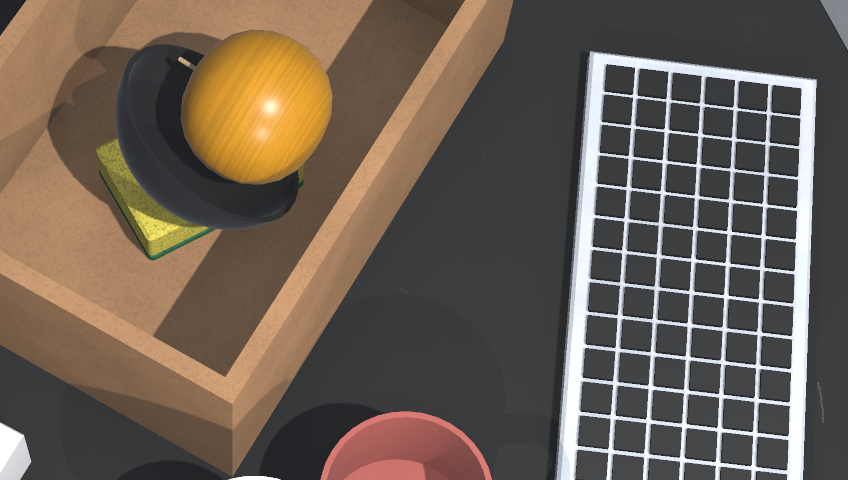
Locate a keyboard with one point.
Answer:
(689, 275)

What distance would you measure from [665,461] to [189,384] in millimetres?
265

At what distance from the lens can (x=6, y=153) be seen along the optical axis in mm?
1200

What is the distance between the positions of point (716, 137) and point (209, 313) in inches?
11.78

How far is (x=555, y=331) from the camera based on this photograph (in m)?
1.222

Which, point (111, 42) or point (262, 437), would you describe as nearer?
point (262, 437)

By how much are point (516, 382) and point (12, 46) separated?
31.9 cm

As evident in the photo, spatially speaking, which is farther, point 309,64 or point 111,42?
point 111,42

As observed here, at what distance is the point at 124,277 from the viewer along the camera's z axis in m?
1.211

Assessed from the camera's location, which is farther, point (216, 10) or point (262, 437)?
point (216, 10)

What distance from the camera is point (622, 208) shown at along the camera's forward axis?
1.235 metres

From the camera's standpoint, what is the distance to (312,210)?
1.235 meters

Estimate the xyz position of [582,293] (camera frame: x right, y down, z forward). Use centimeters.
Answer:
(8.6, 2.9, 121.7)

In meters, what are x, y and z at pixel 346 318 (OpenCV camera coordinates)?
(-0.042, 0.042, 1.215)

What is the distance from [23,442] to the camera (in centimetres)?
113.5

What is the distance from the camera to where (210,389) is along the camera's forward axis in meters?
1.068

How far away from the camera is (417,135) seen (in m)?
1.173

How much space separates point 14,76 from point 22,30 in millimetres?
29
